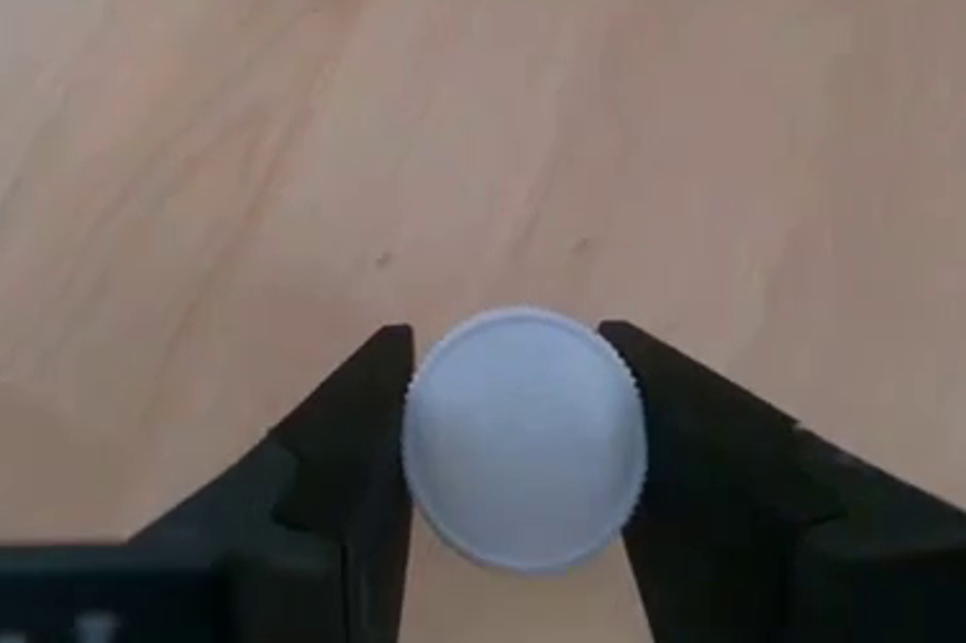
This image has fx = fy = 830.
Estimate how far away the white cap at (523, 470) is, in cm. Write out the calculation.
Real size ≈ 2.8 cm
Opposite edges: (523, 308), (523, 572)
Size in the image = 572 − 308 = 264 px
Depth = focal length × real size ÷ size in the image = 830 × 2.8 ÷ 264 = 8.8 cm
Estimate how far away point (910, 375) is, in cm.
15.8
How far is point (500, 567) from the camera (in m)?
0.086
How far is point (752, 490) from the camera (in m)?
0.067
